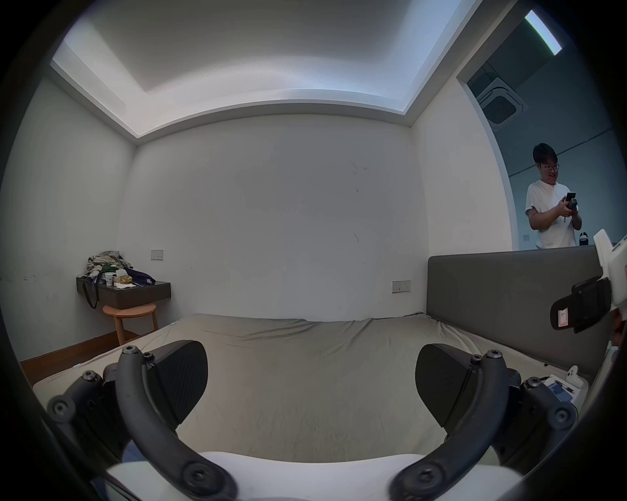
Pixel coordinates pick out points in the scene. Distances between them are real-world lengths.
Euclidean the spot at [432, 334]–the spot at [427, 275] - 0.59 m
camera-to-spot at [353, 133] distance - 1.48 m
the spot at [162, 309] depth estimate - 1.32 m
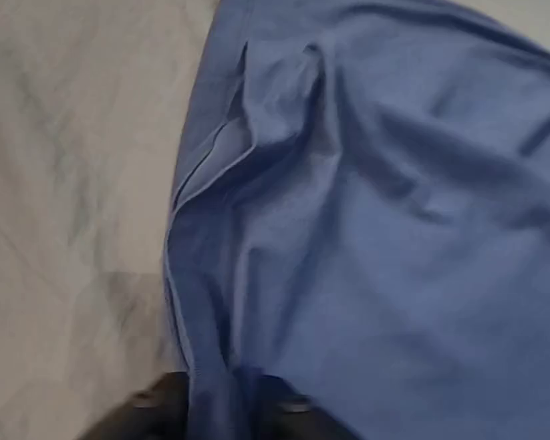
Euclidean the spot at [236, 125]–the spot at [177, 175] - 0.04 m
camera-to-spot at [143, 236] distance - 0.14 m
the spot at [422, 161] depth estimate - 0.20 m
